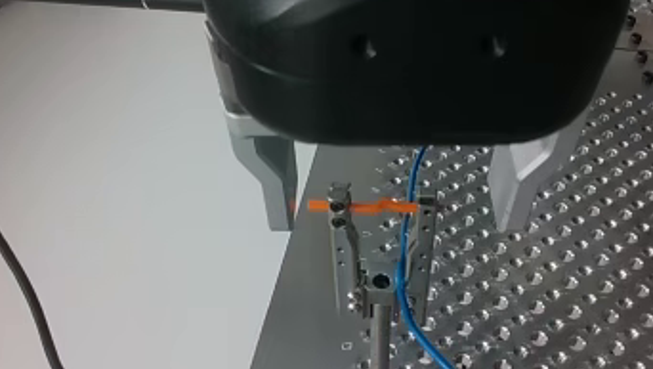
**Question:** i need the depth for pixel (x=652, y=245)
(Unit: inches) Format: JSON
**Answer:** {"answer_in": 13.8}

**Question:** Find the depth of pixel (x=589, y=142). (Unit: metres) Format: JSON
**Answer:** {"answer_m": 0.421}

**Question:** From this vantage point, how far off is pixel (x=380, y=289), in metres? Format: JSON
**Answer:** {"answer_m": 0.198}

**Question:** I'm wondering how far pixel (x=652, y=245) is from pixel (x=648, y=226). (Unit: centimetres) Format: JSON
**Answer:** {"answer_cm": 1.7}

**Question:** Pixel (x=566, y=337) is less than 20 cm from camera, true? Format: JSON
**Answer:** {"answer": false}

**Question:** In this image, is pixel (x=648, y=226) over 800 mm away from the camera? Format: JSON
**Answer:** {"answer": false}

